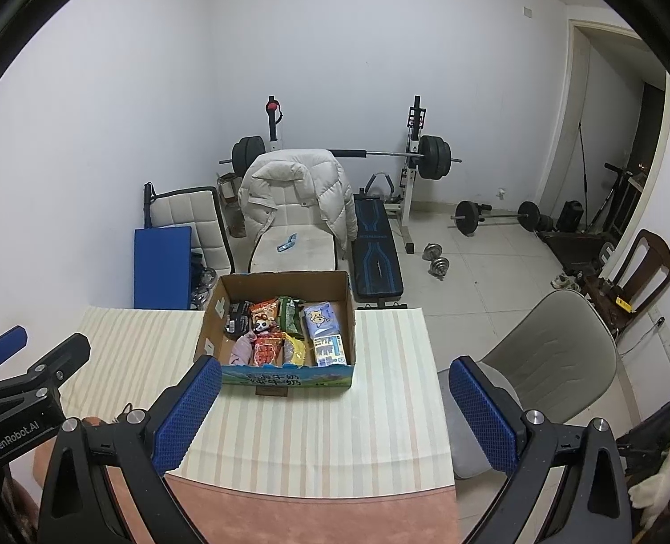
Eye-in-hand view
i need the depth for the point at <251, 92>
1.64 m
Is it the point at <169, 440> or the point at <302, 92> that's farther from the camera?
the point at <302, 92>
distance the point at <357, 466> and the point at <169, 440>
0.50 m
Camera distance of the point at <357, 466>?
0.44 m
Which is more close to camera, the point at <192, 86> or the point at <198, 319>?
the point at <198, 319>
how far between the point at <198, 319> and the point at <369, 255>
1.24 m
Is the point at <369, 255> in excess of 0.7 m from the lens?
yes
how far between the point at <302, 92> and the point at <251, 92>
0.38 m
